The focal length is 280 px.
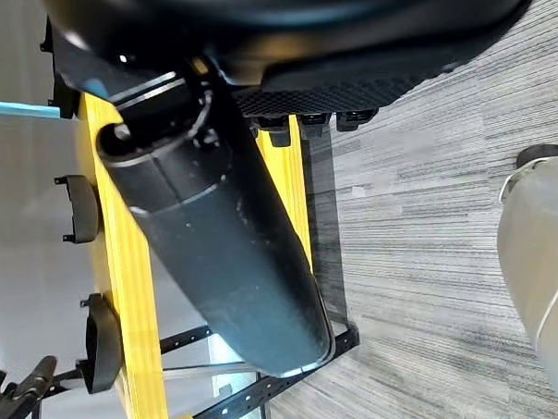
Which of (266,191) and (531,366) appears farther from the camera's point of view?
(531,366)

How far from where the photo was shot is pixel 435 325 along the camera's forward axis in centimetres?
65.2

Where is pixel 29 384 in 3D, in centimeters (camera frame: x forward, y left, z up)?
(44.8, 40.5, -28.3)

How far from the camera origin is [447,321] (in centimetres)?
63.2

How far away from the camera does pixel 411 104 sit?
667mm

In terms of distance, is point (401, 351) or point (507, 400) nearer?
point (507, 400)

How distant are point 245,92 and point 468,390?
2.646ft

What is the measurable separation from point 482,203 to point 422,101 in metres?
0.266

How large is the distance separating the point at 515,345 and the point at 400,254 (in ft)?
0.915

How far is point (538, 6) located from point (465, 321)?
2.035 ft

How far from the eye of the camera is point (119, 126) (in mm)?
56

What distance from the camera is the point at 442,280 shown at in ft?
2.089

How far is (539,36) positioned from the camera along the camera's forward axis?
48.3 centimetres

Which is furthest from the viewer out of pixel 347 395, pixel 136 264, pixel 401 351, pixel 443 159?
pixel 347 395

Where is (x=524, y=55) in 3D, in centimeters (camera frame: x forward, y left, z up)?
(50.1, -44.8, 28.2)

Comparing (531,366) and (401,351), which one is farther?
(401,351)

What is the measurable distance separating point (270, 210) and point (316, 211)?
0.868 m

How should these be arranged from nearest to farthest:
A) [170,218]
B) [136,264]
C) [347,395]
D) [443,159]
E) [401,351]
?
[170,218] < [136,264] < [443,159] < [401,351] < [347,395]

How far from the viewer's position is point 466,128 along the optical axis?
580 millimetres

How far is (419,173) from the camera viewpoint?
2.167ft

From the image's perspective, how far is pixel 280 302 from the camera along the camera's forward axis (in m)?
0.081

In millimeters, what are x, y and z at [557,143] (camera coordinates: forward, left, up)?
(470, -480, 113)

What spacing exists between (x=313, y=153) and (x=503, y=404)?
2.542ft
